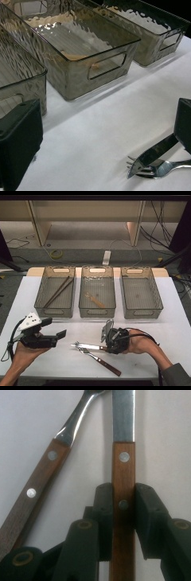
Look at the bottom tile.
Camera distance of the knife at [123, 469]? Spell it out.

three inches

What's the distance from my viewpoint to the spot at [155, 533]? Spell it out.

three inches

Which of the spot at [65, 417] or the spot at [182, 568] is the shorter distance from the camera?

the spot at [182, 568]

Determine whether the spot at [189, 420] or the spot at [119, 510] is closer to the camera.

the spot at [119, 510]

